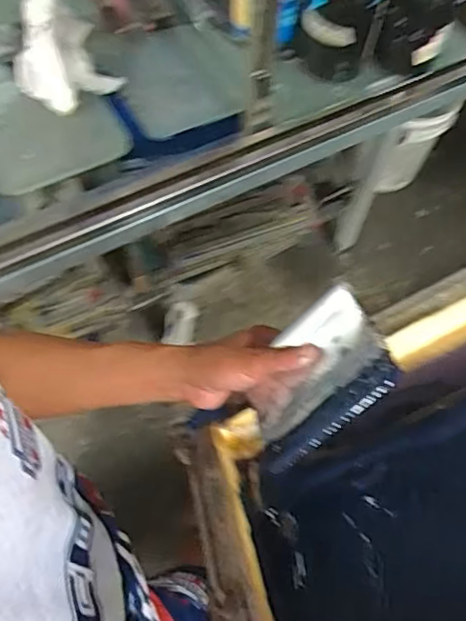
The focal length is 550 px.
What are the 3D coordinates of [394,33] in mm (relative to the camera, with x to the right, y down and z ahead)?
(222, -382, 726)

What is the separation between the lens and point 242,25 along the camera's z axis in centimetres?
80.7

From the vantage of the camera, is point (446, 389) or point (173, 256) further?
point (173, 256)

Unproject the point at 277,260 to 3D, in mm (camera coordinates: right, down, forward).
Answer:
(133, -149, 1605)

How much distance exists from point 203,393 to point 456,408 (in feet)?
0.714

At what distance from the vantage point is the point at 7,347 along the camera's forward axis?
46.5 cm

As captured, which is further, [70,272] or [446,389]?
[70,272]

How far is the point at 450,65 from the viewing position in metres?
0.843

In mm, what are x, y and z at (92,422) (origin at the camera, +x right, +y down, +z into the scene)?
(-337, 269, 1347)

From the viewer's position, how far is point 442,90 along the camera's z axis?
826 mm

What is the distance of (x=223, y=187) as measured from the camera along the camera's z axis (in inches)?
29.38

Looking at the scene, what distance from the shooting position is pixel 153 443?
52.48 inches

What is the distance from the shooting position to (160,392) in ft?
1.617

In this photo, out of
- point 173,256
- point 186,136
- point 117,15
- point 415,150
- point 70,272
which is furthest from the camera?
point 415,150

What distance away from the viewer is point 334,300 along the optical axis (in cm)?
46.6

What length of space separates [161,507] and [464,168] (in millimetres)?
1554

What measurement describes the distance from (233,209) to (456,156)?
46.57 inches

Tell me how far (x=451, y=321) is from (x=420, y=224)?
3.960ft

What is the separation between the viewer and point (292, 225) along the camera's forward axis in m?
1.275

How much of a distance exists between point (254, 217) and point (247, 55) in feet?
1.441

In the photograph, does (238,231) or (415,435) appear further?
(238,231)

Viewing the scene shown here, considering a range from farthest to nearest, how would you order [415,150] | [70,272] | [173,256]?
[415,150]
[173,256]
[70,272]

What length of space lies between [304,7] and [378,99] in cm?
17.2
